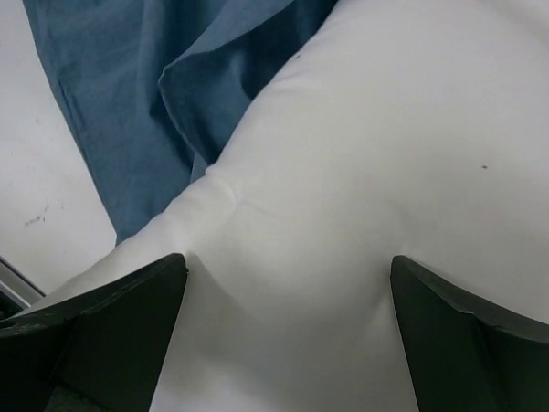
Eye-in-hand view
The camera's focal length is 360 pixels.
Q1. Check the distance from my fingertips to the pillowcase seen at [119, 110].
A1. 29 cm.

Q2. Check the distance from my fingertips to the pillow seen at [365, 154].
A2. 6 cm.

